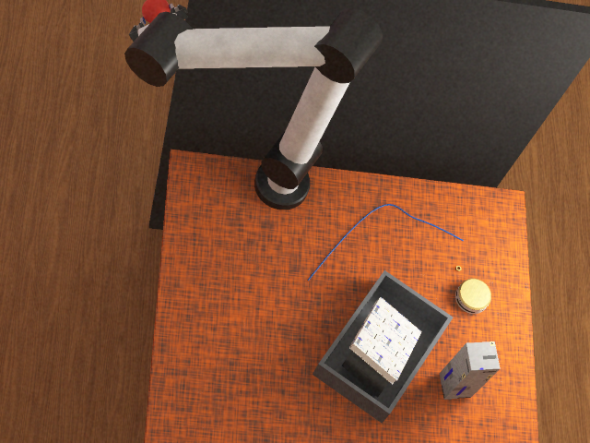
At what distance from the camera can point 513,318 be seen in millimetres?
3075

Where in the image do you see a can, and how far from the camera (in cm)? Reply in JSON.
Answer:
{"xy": [473, 295], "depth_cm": 304.3}

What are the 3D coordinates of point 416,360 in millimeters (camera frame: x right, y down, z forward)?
(293, 335, 2975)

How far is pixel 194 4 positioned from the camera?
2784 millimetres

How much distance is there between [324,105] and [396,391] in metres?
0.728

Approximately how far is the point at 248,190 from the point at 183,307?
0.360 meters

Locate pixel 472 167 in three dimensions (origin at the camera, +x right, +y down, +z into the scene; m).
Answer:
(0.493, -0.150, 3.420)

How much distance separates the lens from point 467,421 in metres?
2.934

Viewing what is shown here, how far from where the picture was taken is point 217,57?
2509mm

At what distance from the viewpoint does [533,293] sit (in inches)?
156.88

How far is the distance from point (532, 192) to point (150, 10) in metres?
1.802

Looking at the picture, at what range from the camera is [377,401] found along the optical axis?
2.834 m

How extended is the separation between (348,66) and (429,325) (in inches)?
32.04

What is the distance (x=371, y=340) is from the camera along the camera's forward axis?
285.3 centimetres

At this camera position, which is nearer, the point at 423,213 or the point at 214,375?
the point at 214,375

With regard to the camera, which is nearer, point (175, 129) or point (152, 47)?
point (152, 47)

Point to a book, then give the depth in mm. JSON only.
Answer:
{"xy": [385, 340], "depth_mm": 2881}

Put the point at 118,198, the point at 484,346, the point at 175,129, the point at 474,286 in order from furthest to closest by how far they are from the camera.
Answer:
the point at 118,198, the point at 175,129, the point at 474,286, the point at 484,346

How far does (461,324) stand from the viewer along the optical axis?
9.980ft
